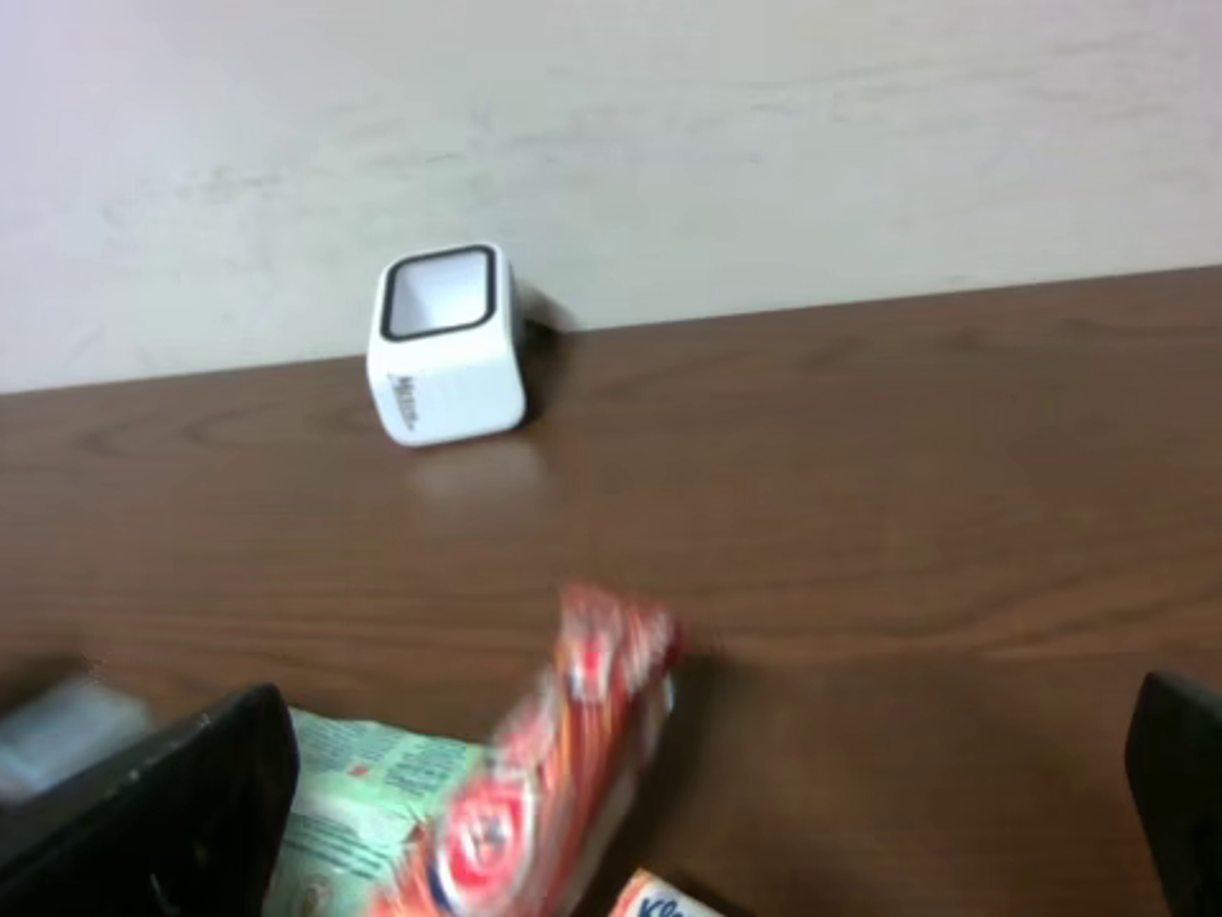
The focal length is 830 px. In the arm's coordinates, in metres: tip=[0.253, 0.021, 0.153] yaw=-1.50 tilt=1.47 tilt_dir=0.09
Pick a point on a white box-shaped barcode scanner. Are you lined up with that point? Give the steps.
White box-shaped barcode scanner: at (441, 355)
Going straight down, the gripper lands: below the image
Gap right in the image: about -0.169 m
Gap up in the image: about 0.372 m
Image right, in the arm's axes = (cos(yaw), sin(yaw)) = (cos(-1.50), sin(-1.50)) = (0.071, -0.997)
Image up, in the arm's axes = (-sin(yaw), cos(yaw)) = (0.997, 0.071)
Move = gap right * image right + gap up * image up = -0.169 * (0.071, -0.997) + 0.372 * (0.997, 0.071) = (0.359, 0.195) m
Target = tip + move = (0.253, 0.021) + (0.359, 0.195) = (0.612, 0.216) m
Distance to move = sqrt(0.359^2 + 0.195^2) = 0.409 m
Lined up (within 0.02 m)? 0.409 >= 0.02, so no
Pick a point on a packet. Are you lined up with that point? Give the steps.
Packet: at (502, 854)
Going straight down, the gripper lands: below the image
Gap right in the image: about -0.077 m
Gap up in the image: about 0.075 m
Image right, in the arm's axes = (cos(yaw), sin(yaw)) = (cos(-1.50), sin(-1.50)) = (0.071, -0.997)
Image up, in the arm's axes = (-sin(yaw), cos(yaw)) = (0.997, 0.071)
Move = gap right * image right + gap up * image up = -0.077 * (0.071, -0.997) + 0.075 * (0.997, 0.071) = (0.069, 0.082) m
Target = tip + move = (0.253, 0.021) + (0.069, 0.082) = (0.322, 0.103) m
Distance to move = sqrt(0.069^2 + 0.082^2) = 0.107 m
Lined up (within 0.02 m)? 0.107 >= 0.02, so no
